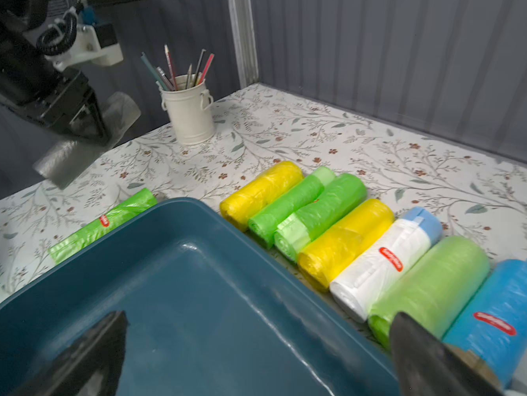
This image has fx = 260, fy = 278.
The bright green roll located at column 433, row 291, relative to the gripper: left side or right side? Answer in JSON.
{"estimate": "right"}
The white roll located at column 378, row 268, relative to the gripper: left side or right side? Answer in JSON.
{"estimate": "right"}
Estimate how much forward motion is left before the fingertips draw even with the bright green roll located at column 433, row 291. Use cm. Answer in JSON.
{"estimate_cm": 11.2}
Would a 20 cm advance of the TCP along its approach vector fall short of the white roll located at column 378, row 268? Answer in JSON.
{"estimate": false}
